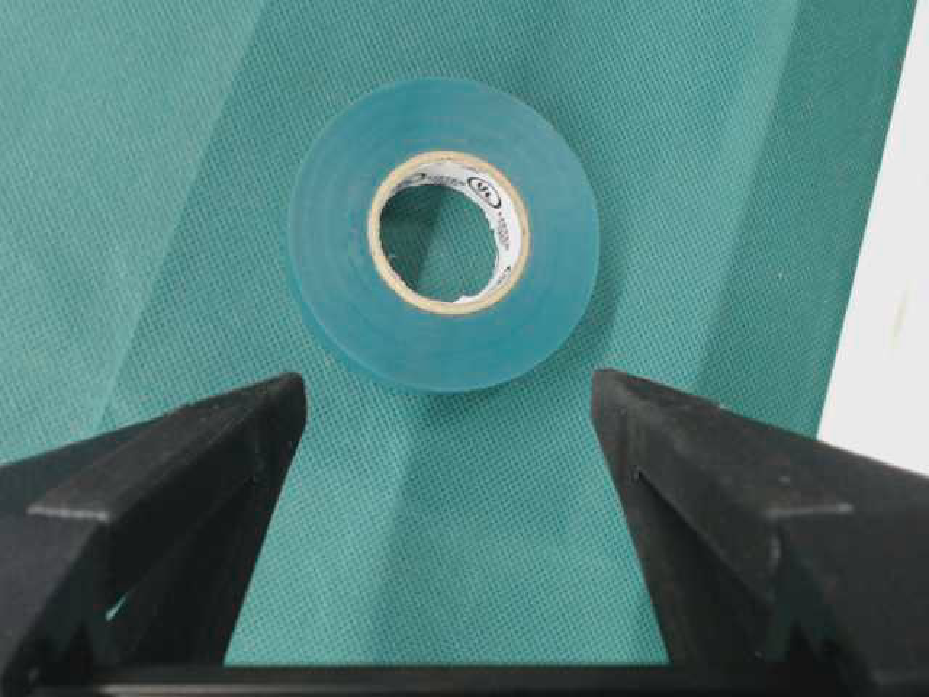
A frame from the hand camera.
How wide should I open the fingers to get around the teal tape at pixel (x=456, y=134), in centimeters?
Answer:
Just about 7.0 centimeters.
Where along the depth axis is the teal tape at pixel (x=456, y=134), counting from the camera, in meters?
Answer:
Roughly 0.211 meters.
